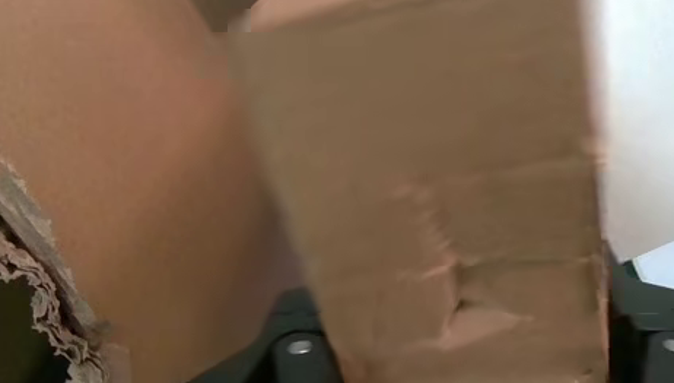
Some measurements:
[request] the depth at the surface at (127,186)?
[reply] 25.1cm.
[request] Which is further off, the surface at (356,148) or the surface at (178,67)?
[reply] The surface at (178,67).
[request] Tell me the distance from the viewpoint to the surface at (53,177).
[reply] 22.0cm.
